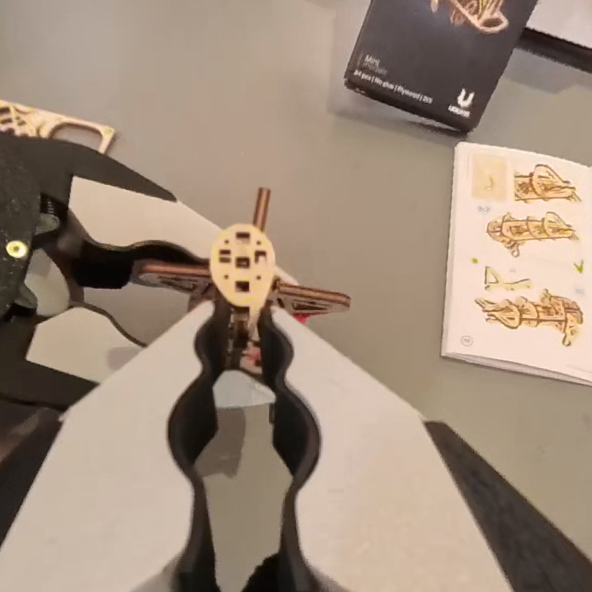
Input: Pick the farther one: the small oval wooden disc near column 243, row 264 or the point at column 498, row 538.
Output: the small oval wooden disc near column 243, row 264
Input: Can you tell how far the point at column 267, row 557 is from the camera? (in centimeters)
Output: about 25.5 centimeters
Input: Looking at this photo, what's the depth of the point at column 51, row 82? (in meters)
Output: about 0.407 meters
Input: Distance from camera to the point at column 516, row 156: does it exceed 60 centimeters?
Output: no
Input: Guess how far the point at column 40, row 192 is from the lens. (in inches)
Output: about 7.9 inches
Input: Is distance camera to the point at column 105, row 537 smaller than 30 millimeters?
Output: no
